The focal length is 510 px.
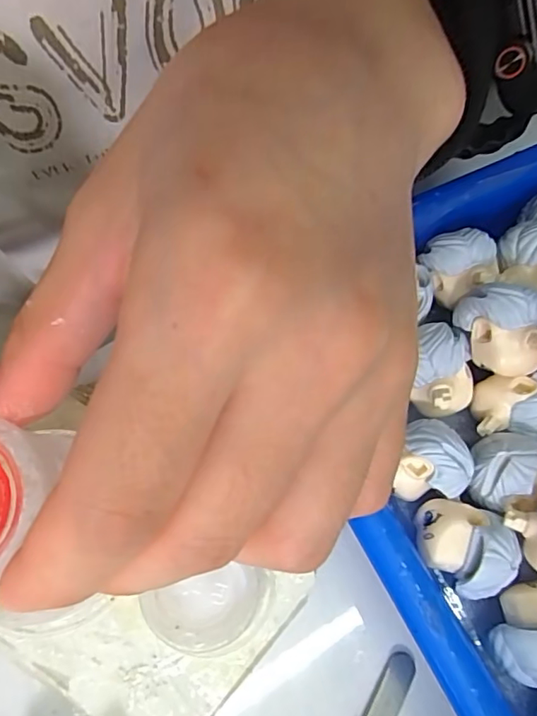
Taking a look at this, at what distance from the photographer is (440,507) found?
142 mm

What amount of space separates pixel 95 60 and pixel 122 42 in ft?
0.038

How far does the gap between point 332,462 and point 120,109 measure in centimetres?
17.8

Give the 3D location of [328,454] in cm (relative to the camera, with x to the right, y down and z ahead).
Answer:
(1.0, 1.8, 8.8)

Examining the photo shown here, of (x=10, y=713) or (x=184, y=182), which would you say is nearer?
(x=184, y=182)

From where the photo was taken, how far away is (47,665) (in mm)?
132

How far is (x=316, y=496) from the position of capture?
0.089 m

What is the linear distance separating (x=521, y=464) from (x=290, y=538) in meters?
0.080

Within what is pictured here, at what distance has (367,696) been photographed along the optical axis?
14.2 centimetres

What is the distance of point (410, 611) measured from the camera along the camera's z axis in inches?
5.00

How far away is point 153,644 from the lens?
136mm

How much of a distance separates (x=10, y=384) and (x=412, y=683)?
139 millimetres

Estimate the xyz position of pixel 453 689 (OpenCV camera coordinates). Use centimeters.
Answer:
(4.5, 8.3, 12.1)

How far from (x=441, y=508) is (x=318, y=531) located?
0.066 meters

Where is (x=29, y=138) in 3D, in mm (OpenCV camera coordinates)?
(-93, -82, 205)

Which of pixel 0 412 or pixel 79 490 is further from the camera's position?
pixel 0 412

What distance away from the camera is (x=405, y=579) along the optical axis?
0.424 ft

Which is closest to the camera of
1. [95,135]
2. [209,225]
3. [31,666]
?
[209,225]

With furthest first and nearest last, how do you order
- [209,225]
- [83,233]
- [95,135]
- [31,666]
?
[95,135]
[31,666]
[83,233]
[209,225]

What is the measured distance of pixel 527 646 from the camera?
0.410 ft

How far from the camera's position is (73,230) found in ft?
0.330

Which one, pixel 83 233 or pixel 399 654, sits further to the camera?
pixel 399 654
